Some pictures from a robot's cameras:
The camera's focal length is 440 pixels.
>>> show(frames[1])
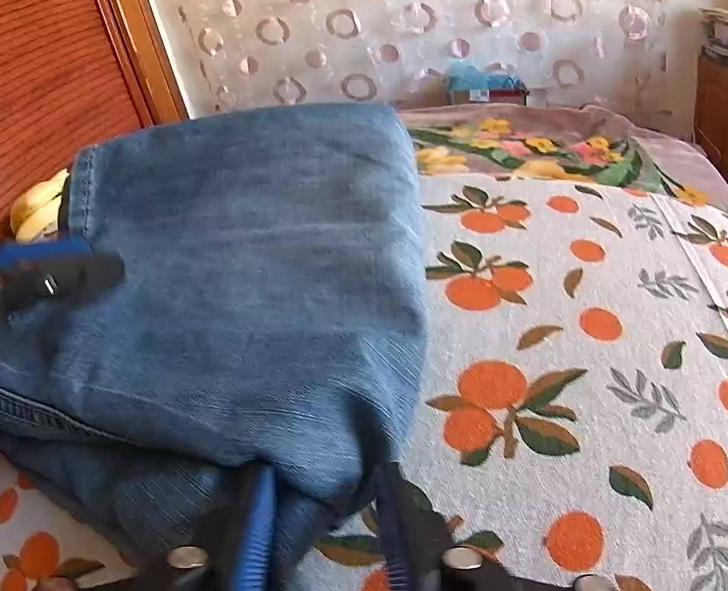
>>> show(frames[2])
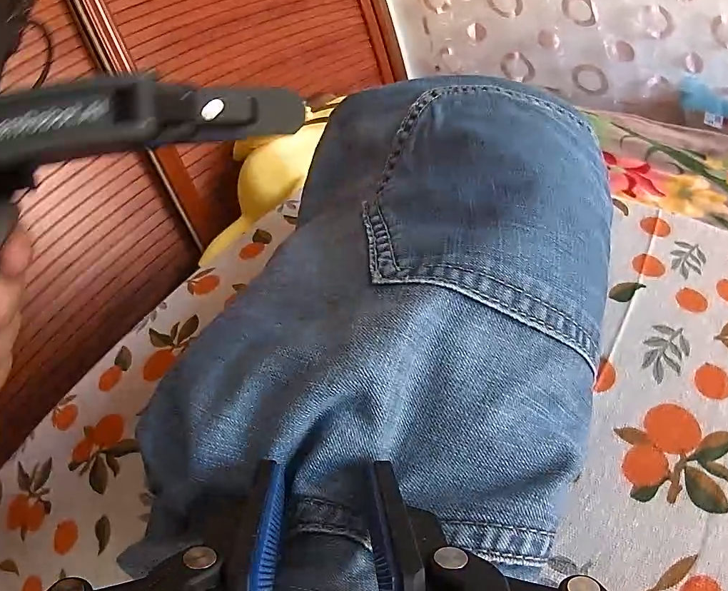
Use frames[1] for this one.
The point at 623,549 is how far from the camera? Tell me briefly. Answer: Looks like 12.1 cm.
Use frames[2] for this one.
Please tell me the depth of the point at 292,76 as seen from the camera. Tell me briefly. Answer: 88.8 cm, roughly.
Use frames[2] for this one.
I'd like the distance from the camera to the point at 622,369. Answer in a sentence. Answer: That's 19.7 cm.
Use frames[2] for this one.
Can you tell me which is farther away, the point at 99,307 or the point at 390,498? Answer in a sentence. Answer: I'd go with the point at 99,307.
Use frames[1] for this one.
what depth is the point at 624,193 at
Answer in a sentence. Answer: The camera is 29.3 cm from the point at 624,193.
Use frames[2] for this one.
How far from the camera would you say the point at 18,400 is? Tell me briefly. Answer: Looks like 57.0 cm.
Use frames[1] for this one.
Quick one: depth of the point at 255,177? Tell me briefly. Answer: About 25.5 cm.
